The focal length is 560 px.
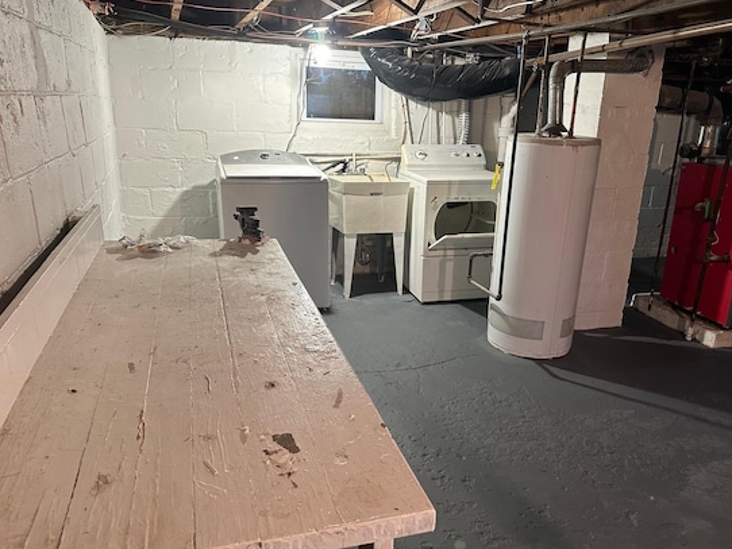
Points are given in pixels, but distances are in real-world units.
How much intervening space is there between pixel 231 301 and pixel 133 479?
2.76 feet

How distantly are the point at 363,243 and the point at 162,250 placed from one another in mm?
2648

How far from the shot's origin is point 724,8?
2648mm

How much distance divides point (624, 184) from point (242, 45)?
2752mm

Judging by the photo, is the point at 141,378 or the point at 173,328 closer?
the point at 141,378

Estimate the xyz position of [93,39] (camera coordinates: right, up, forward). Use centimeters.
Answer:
(-141, 122, 302)

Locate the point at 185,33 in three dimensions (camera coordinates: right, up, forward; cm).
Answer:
(-118, 158, 380)

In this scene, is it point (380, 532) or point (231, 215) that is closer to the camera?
point (380, 532)

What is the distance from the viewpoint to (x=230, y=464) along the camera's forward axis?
92 cm

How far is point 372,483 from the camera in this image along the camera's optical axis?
0.88 metres

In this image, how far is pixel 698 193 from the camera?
3.50 m

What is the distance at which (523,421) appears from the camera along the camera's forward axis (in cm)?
256

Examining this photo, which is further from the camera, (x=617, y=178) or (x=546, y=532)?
(x=617, y=178)

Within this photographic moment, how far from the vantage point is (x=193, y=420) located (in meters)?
1.05

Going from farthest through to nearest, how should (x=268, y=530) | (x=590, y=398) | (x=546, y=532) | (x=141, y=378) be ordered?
(x=590, y=398)
(x=546, y=532)
(x=141, y=378)
(x=268, y=530)

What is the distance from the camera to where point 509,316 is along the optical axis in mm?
3246

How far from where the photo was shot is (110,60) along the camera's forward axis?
3836 mm

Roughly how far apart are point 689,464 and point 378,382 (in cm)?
145

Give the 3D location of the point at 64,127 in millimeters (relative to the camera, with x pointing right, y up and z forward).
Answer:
(-1023, 498, 1975)

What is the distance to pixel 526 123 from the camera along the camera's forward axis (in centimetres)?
468

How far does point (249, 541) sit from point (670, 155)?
5652 mm

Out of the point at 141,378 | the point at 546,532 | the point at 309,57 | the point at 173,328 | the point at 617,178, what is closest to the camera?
the point at 141,378

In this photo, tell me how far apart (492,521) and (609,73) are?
2444 mm
